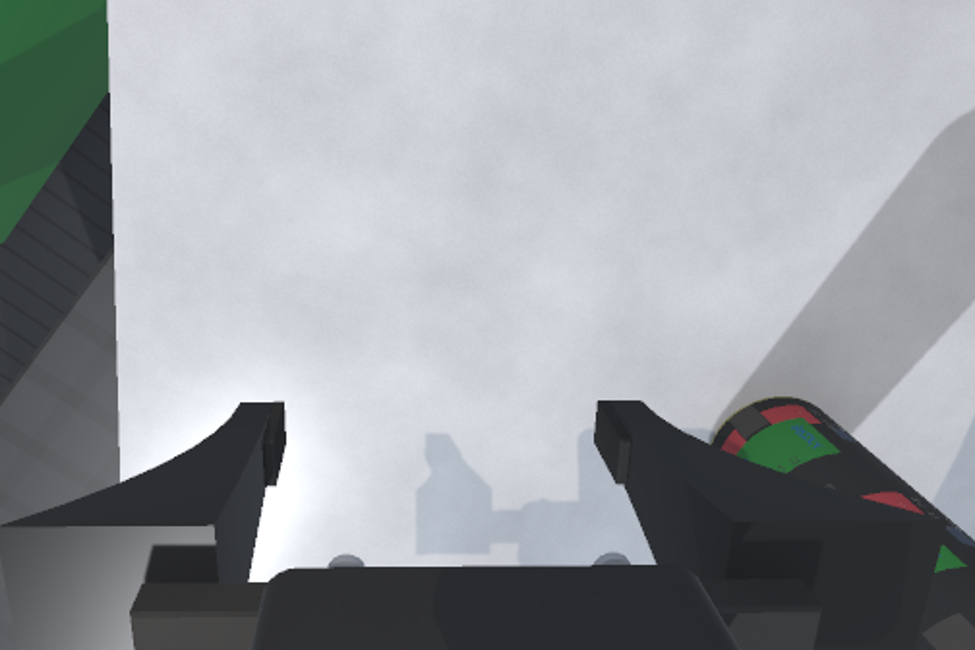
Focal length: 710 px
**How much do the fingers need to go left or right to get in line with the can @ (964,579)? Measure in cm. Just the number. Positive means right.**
14.5

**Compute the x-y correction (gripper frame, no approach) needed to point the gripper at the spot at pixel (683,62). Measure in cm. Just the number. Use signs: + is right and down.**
9.5, -7.0

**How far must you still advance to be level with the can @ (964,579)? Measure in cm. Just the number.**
2.4

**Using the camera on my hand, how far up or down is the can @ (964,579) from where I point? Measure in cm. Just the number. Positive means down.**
6.3

